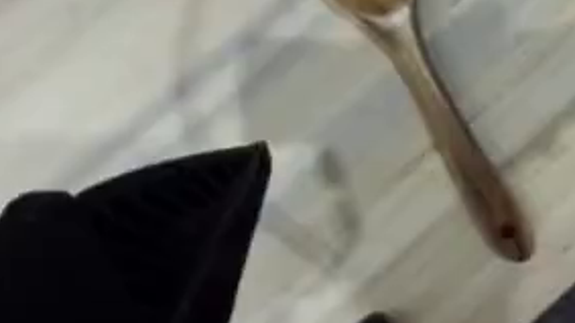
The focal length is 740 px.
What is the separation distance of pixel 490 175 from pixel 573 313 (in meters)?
1.198

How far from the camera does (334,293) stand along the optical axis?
0.417 meters

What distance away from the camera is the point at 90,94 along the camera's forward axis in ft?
1.295

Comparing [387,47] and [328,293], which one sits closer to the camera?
[387,47]

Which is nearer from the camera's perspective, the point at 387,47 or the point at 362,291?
the point at 387,47

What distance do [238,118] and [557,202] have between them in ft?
0.612

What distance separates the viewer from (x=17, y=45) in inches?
15.37

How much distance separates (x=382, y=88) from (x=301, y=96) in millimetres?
44

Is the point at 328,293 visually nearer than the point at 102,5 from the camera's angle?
No

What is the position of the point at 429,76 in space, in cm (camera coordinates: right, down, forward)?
(7.5, -4.5, 38.8)

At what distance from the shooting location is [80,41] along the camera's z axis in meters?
0.391

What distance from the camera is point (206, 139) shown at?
0.400m

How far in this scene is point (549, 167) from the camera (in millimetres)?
411

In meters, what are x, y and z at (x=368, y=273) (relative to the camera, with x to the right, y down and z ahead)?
(0.045, 0.061, 0.416)

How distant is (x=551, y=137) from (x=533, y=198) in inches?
1.45

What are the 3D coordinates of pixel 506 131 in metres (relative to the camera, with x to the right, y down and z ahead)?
(0.123, -0.016, 0.407)

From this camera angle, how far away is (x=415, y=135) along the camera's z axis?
405 mm

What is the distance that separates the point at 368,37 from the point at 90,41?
14.0 centimetres

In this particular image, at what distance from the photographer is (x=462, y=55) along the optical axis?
400mm

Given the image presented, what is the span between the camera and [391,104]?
15.83 inches

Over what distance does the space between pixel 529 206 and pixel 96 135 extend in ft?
0.774
